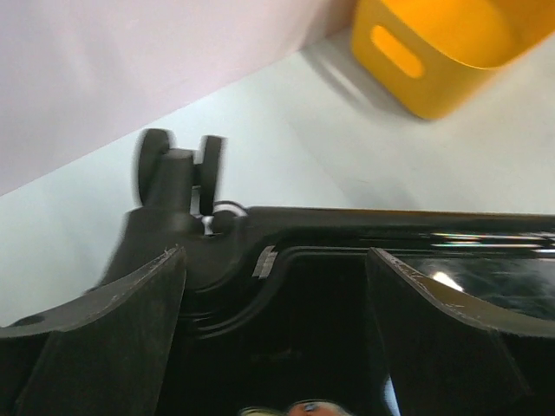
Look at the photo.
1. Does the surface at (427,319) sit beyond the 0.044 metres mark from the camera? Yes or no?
yes
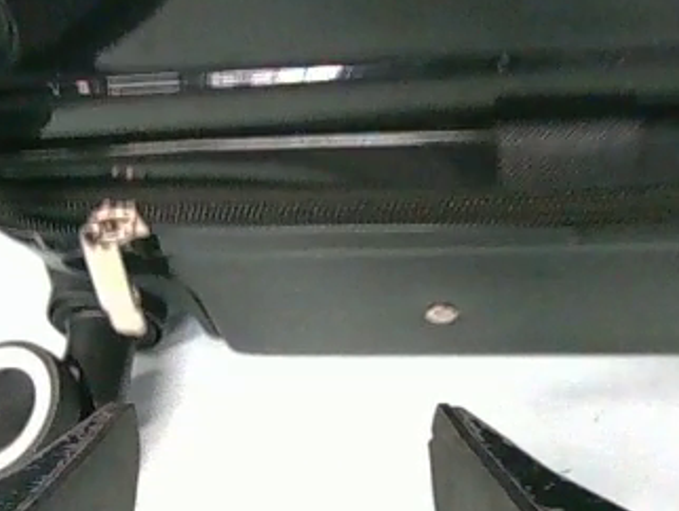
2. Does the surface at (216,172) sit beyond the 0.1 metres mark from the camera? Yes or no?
yes
